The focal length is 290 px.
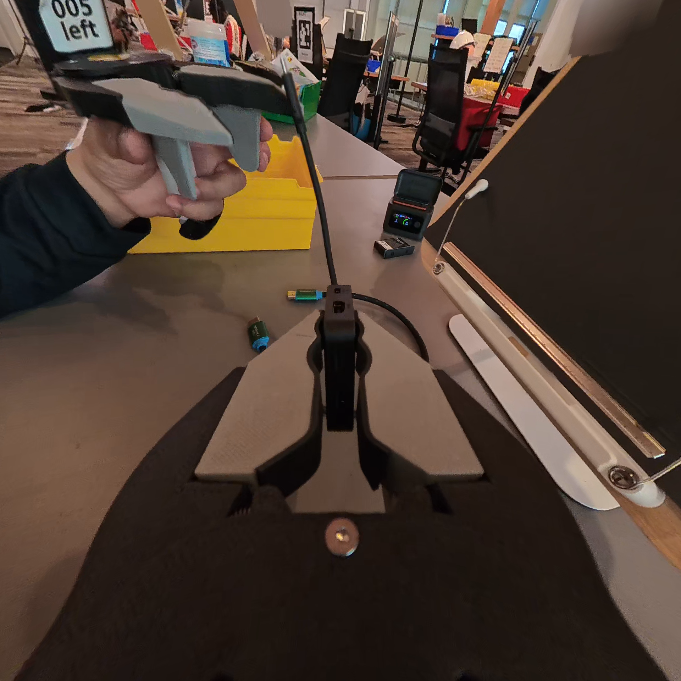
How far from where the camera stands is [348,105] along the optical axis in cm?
201.2

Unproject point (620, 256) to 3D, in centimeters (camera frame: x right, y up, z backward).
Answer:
(17.8, 5.3, -18.2)

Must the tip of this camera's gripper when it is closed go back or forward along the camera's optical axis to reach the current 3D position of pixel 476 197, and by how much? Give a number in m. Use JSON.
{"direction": "forward", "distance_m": 0.120}

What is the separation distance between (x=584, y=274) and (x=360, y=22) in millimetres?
4477

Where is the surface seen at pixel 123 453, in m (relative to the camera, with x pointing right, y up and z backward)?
(-0.160, -0.083, -0.211)

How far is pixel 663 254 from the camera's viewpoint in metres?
0.17

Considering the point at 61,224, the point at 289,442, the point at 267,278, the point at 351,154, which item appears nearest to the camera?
the point at 289,442

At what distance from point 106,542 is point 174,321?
292 millimetres

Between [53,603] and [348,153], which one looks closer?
[53,603]

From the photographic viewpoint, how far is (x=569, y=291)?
197mm

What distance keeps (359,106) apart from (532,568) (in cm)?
479.6

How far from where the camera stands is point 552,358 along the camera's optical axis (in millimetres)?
192

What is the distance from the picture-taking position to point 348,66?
1.72 meters

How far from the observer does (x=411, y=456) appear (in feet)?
0.22

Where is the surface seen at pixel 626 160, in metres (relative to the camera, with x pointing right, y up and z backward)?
(0.192, 0.121, -0.192)

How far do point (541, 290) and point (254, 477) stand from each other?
0.23m

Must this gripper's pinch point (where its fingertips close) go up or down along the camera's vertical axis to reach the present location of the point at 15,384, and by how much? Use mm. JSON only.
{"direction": "down", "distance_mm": 50}

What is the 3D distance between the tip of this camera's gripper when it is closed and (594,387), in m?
0.16

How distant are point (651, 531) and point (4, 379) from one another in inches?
17.94

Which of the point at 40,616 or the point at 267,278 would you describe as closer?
the point at 40,616

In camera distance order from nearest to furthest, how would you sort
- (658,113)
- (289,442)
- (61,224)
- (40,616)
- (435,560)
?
(435,560), (289,442), (40,616), (658,113), (61,224)

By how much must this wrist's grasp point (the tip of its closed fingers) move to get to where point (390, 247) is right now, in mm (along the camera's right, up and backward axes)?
(79, 132, -296)

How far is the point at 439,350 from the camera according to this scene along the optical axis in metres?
0.32

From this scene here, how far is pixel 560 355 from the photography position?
0.19 m

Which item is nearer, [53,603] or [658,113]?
[53,603]

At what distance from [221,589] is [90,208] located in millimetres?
329

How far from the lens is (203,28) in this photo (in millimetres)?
659
